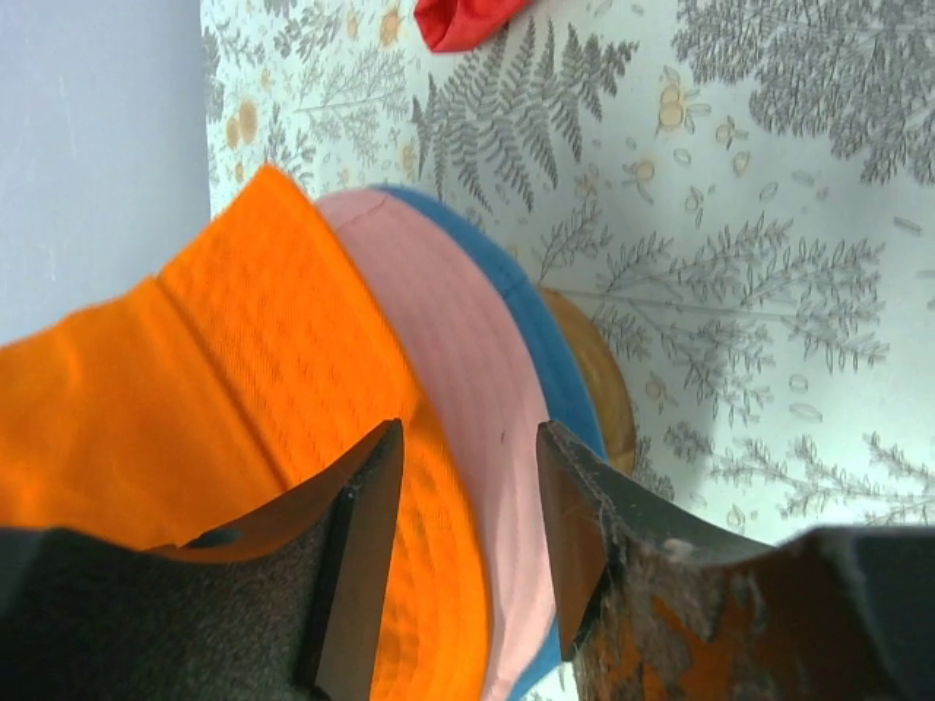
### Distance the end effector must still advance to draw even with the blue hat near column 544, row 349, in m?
I'd say 0.047 m.

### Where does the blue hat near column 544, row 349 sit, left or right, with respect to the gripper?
Going by the photo, right.

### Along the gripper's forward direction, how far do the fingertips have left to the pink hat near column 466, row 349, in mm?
33 mm.

